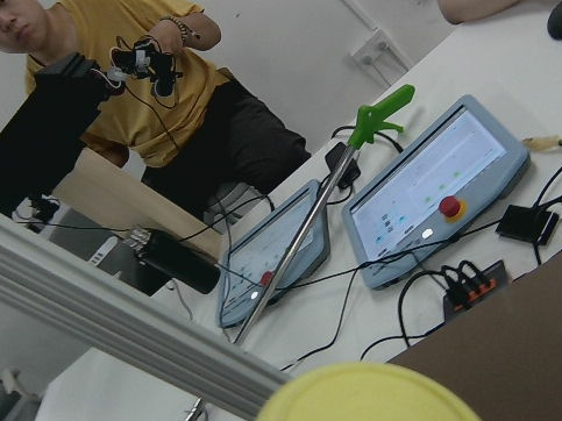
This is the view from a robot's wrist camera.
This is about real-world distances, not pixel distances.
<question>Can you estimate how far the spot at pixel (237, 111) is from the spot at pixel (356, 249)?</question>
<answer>roughly 79.3 centimeters</answer>
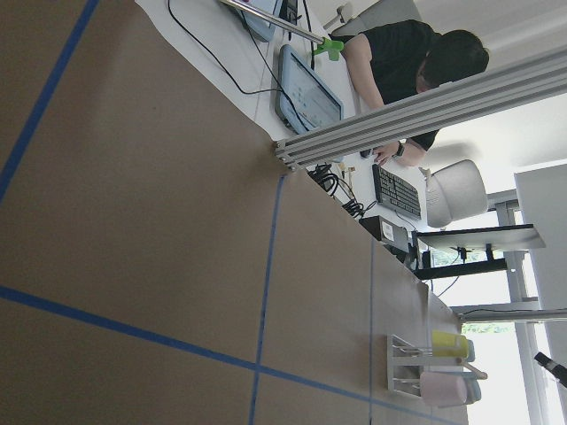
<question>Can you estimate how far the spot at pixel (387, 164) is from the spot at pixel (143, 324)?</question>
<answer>roughly 129.9 centimeters</answer>
